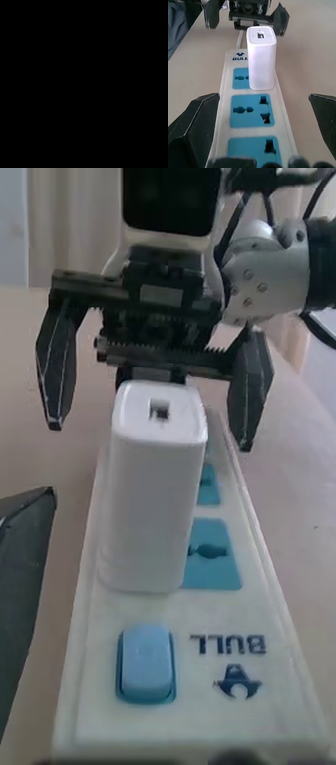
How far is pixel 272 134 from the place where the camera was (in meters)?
0.11

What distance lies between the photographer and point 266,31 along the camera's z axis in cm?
13.9

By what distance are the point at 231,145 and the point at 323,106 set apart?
6.7 centimetres

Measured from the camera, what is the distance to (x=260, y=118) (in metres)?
0.12

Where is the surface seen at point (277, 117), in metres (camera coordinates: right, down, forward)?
(0.021, 0.028, 0.125)

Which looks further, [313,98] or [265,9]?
[265,9]

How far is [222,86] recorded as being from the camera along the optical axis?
6.03 inches

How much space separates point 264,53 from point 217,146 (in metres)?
0.08

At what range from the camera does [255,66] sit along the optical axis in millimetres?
131

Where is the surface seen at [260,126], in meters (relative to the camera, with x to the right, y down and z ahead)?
(0.007, 0.034, 0.119)

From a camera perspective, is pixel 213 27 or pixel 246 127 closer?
pixel 246 127

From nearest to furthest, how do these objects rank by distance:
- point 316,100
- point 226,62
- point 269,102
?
point 316,100 < point 269,102 < point 226,62

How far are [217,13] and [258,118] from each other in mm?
140

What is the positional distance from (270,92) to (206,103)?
8.1cm

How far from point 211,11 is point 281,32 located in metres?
0.09

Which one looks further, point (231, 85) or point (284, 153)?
point (231, 85)

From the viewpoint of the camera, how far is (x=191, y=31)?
0.34 metres

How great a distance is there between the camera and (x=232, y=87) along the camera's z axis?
15.0cm

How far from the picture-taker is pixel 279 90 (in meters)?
0.15

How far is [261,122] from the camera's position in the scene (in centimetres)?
12.1

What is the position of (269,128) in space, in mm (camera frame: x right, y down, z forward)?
(14, 35, 118)

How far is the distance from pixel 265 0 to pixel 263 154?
185 mm

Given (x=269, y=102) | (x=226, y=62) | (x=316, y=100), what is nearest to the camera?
(x=316, y=100)
